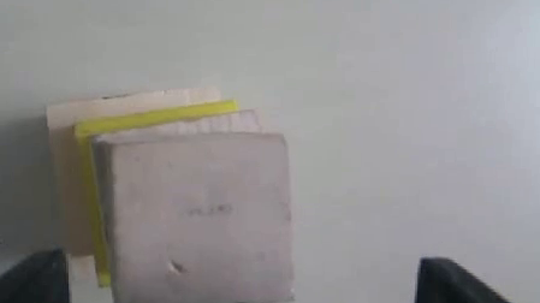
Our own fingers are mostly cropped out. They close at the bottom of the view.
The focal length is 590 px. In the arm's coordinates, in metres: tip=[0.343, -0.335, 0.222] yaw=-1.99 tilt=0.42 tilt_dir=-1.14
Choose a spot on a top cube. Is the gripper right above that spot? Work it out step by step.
Top cube: at (197, 225)
Going straight down, the gripper lands at: (235, 282)
Error right in the image ≈ -0.008 m
Error up in the image ≈ 0.013 m
Image right, in the arm's axes = (cos(yaw), sin(yaw)) = (cos(-1.99), sin(-1.99)) = (-0.407, -0.913)
Image up, in the arm's axes = (-sin(yaw), cos(yaw)) = (0.913, -0.407)
Move = error right × image right + error up × image up = -0.008 × (-0.407, -0.913) + 0.013 × (0.913, -0.407) = (0.015, 0.002) m
Goal = tip + move = (0.343, -0.335) + (0.015, 0.002) = (0.358, -0.333) m
Distance to move = √(0.015² + 0.002²) = 0.015 m
Lined up (within 0.02 m)? 0.015 < 0.02, so yes
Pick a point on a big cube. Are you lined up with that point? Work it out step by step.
Big cube: at (69, 179)
Going straight down, the gripper lands at: (235, 282)
Error right in the image ≈ -0.034 m
Error up in the image ≈ 0.007 m
Image right, in the arm's axes = (cos(yaw), sin(yaw)) = (cos(-1.99), sin(-1.99)) = (-0.407, -0.913)
Image up, in the arm's axes = (-sin(yaw), cos(yaw)) = (0.913, -0.407)
Move = error right × image right + error up × image up = -0.034 × (-0.407, -0.913) + 0.007 × (0.913, -0.407) = (0.020, 0.028) m
Goal = tip + move = (0.343, -0.335) + (0.020, 0.028) = (0.363, -0.307) m
Distance to move = √(0.020² + 0.028²) = 0.034 m
Lined up (within 0.02 m)? 0.034 ≥ 0.02, so no
